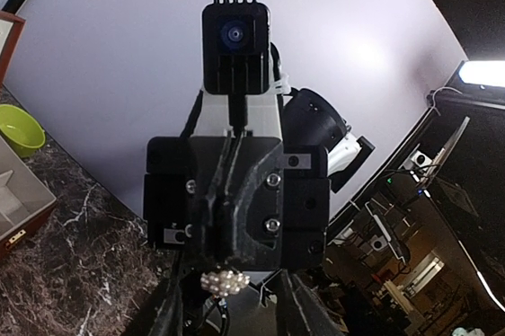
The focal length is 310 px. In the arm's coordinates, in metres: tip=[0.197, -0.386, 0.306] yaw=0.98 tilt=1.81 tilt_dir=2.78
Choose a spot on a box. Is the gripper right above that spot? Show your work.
Box: pixel (15, 207)
Where the gripper would land: (229, 289)
Error right in the picture ≈ -0.173 m
Error up in the picture ≈ 0.278 m
Picture right, in the arm's axes = (cos(yaw), sin(yaw)) = (cos(0.98), sin(0.98)) = (0.557, 0.830)
Picture up, in the arm's axes = (-sin(yaw), cos(yaw)) = (-0.830, 0.557)
Move = error right × picture right + error up × picture up = -0.173 × (0.557, 0.830) + 0.278 × (-0.830, 0.557) = (-0.327, 0.011) m
Target = tip + move = (0.197, -0.386) + (-0.327, 0.011) = (-0.130, -0.375) m
Distance to move = √((-0.327)² + 0.011²) = 0.327 m
Lined up (within 0.02 m)? 0.327 ≥ 0.02, so no
